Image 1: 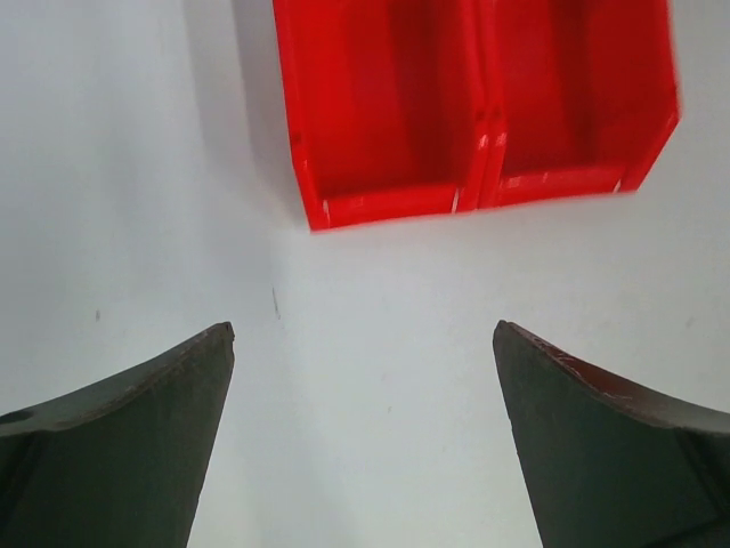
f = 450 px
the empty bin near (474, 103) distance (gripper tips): 0.19 m.
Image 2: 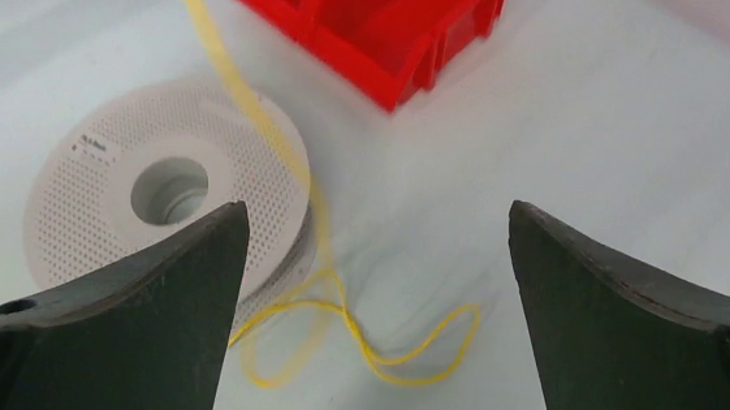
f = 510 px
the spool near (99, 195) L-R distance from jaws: Left 0.20 m.
